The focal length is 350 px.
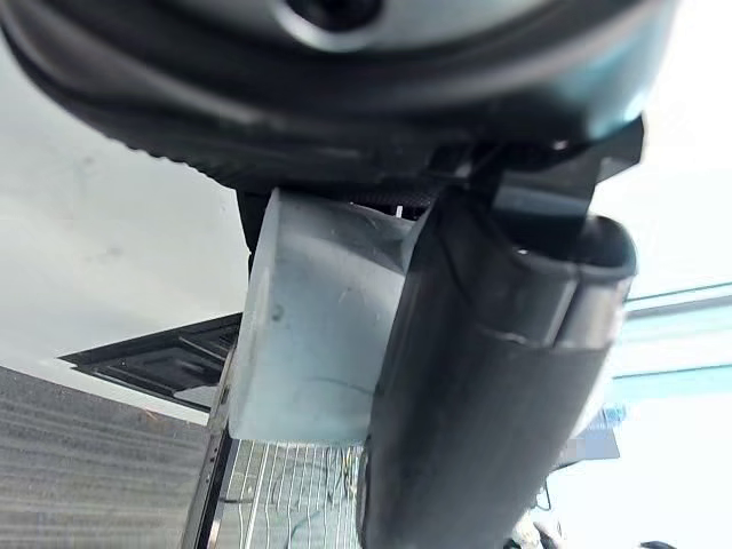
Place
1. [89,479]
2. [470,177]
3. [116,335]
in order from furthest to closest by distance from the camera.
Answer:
[89,479] > [116,335] > [470,177]

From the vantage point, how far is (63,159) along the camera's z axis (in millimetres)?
201

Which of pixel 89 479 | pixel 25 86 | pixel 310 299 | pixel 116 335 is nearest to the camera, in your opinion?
pixel 310 299

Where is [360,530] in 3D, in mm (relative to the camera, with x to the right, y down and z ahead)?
(-4, 55, 79)

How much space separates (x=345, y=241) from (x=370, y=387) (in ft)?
0.120

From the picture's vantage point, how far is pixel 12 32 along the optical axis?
4.5 centimetres

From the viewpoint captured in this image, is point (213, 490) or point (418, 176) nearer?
point (418, 176)

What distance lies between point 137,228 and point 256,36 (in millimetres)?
261

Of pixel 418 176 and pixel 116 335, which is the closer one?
pixel 418 176

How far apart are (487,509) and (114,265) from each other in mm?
347

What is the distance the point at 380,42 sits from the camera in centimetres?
4.4

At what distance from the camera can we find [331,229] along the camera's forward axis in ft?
0.283

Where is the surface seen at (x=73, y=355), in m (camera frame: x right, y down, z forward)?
(-0.476, 0.104, 0.539)

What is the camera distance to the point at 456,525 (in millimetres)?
63

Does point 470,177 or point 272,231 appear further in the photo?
point 272,231

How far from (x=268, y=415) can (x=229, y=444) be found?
32.7cm

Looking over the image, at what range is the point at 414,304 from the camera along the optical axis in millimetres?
63

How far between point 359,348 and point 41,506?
83.4cm

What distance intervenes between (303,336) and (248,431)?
0.027 m

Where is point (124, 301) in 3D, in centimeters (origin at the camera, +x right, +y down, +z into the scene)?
(-26.5, 1.3, 36.0)

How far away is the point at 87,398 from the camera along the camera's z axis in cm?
68.2

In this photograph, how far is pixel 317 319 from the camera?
82mm

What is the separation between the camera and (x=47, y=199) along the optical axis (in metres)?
0.232
